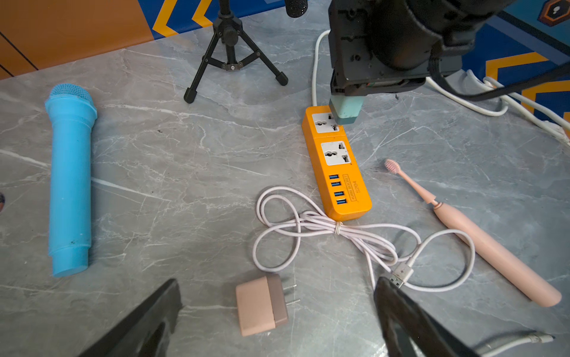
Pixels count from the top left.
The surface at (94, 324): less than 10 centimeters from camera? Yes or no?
No.
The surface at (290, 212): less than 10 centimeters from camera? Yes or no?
No.
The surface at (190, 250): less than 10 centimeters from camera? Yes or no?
No.
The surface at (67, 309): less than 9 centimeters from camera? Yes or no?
No.
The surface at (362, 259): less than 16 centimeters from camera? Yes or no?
No.
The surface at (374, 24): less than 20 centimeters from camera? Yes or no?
Yes.
